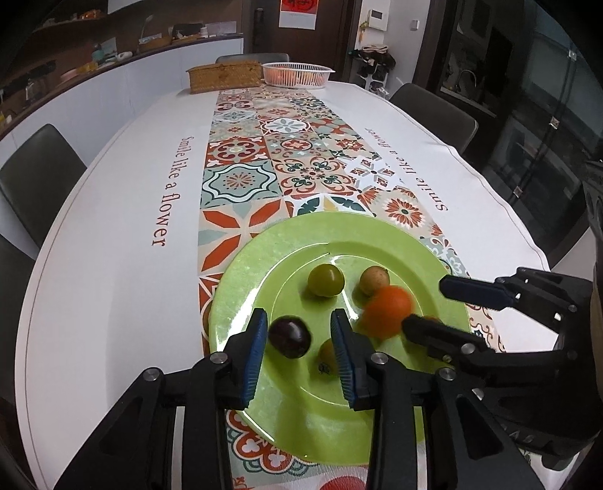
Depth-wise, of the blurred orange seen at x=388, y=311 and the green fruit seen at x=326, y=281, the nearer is the blurred orange.
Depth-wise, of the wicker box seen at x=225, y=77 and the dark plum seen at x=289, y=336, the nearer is the dark plum.
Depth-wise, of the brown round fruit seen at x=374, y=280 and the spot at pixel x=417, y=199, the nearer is the brown round fruit seen at x=374, y=280.
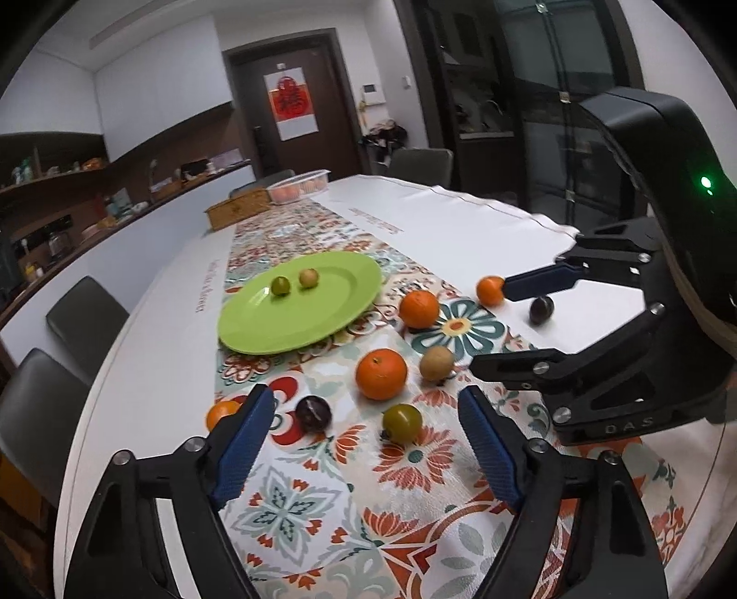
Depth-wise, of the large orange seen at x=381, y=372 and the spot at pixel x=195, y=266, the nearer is the large orange seen at x=381, y=372.
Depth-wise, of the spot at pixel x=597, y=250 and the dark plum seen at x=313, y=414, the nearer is the spot at pixel x=597, y=250.
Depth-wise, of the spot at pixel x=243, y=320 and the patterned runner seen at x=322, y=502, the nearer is the patterned runner seen at x=322, y=502.
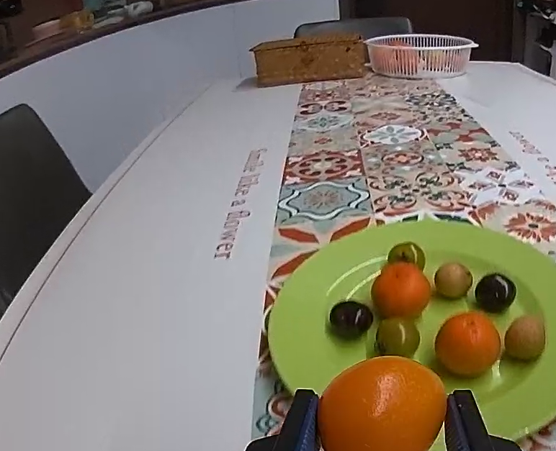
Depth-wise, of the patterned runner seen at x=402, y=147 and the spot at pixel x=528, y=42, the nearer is the patterned runner seen at x=402, y=147.
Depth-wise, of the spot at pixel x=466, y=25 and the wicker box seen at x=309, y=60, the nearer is the wicker box seen at x=309, y=60.
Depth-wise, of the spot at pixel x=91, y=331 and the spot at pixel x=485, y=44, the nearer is the spot at pixel x=91, y=331.
